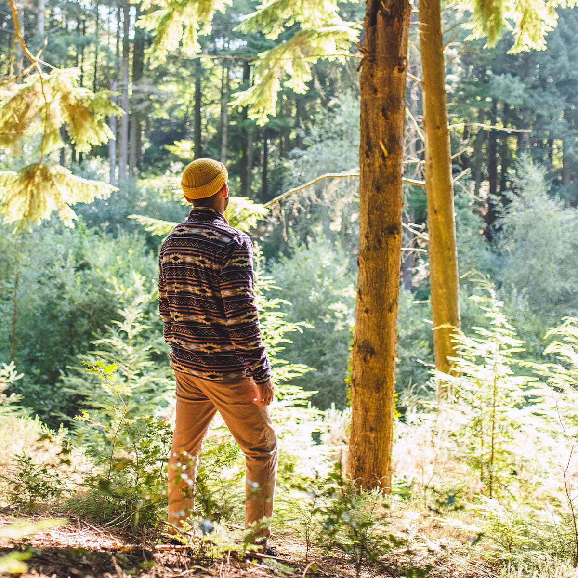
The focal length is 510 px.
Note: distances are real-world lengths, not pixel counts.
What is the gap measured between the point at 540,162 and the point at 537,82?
3538 mm

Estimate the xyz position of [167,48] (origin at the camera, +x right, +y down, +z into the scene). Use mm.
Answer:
(-1213, -2396, 5082)

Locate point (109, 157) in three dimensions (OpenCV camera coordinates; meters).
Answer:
(-7.89, -5.79, 22.39)

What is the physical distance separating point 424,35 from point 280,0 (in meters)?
1.73

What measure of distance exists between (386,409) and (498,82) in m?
21.1

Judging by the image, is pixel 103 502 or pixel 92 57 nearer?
pixel 103 502

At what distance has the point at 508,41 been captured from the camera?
74.0 feet

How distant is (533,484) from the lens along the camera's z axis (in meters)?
3.64

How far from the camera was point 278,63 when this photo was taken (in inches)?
214

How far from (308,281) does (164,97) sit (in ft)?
45.2

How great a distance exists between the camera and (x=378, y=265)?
3568mm

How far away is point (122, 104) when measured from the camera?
20297 mm

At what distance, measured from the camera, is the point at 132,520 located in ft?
8.75

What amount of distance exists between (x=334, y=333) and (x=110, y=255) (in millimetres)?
5677

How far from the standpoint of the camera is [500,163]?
1003 inches

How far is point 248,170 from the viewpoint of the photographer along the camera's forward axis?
23859 millimetres

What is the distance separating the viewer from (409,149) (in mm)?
16797

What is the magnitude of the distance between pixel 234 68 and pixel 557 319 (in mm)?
17840

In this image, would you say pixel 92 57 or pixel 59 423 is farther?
pixel 92 57

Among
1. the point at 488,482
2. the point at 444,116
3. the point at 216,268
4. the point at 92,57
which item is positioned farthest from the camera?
the point at 92,57

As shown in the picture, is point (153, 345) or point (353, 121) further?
point (353, 121)

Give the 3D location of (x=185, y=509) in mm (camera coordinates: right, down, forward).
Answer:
(-438, 935, 2160)

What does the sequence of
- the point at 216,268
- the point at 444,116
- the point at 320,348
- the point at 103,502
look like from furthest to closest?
the point at 320,348 > the point at 444,116 > the point at 103,502 > the point at 216,268
